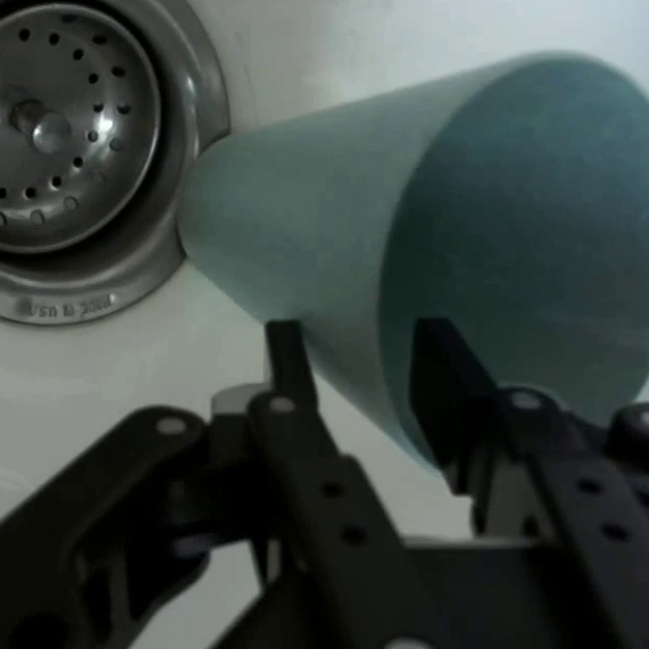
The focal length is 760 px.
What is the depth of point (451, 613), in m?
0.084
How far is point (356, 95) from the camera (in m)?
0.283
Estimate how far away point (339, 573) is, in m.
0.080
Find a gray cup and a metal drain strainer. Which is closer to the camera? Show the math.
Gray cup: at (326, 209), depth: about 15.3 cm
Metal drain strainer: at (45, 106), depth: about 23.0 cm
Comparison: 15.3 < 23.0
Closer: gray cup
